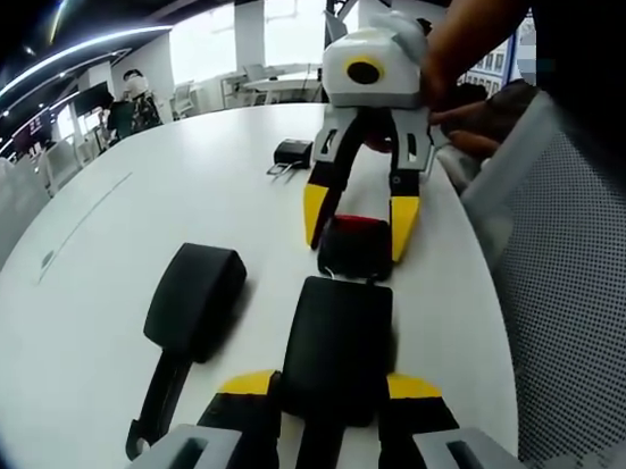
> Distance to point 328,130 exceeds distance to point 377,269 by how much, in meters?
0.042 m
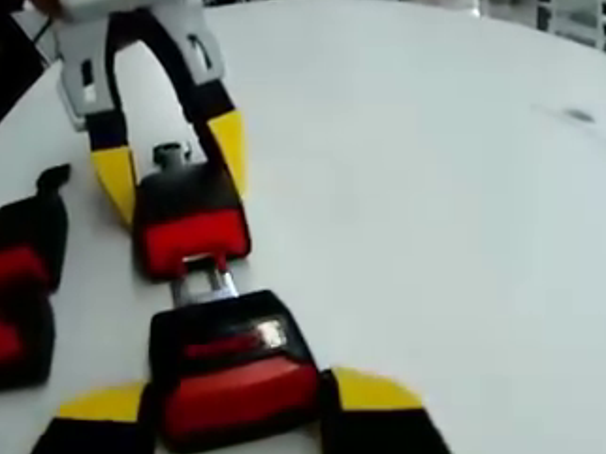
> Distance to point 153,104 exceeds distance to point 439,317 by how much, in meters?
0.236 m
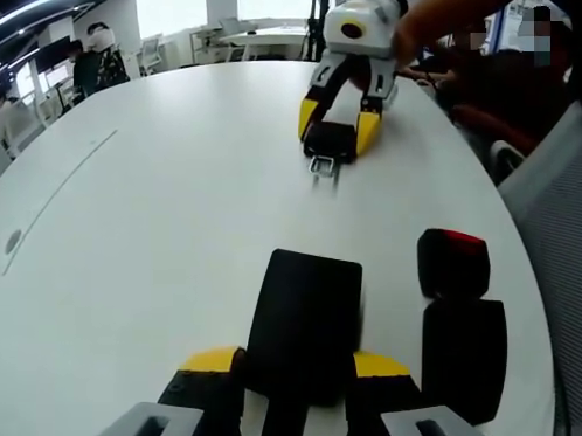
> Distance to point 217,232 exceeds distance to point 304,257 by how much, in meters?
0.050 m
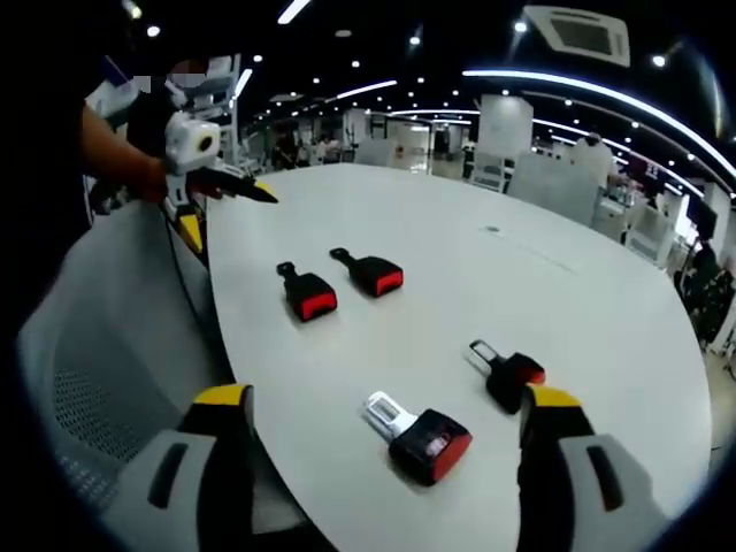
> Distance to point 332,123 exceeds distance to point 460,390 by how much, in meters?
5.115 m
